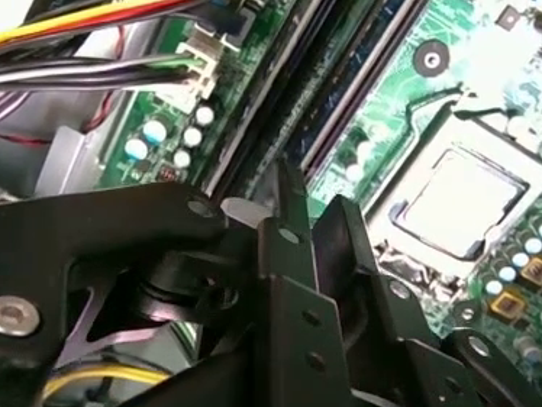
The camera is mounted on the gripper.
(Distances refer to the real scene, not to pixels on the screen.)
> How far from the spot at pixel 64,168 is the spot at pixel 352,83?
around 113mm
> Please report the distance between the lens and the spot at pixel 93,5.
around 140mm
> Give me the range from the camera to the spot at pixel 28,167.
around 229mm
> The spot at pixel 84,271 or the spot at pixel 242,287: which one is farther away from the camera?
the spot at pixel 242,287
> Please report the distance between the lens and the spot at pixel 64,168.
around 221mm
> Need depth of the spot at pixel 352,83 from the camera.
around 190mm
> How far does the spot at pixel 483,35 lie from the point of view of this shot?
around 190mm
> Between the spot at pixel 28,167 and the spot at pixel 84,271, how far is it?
around 160mm
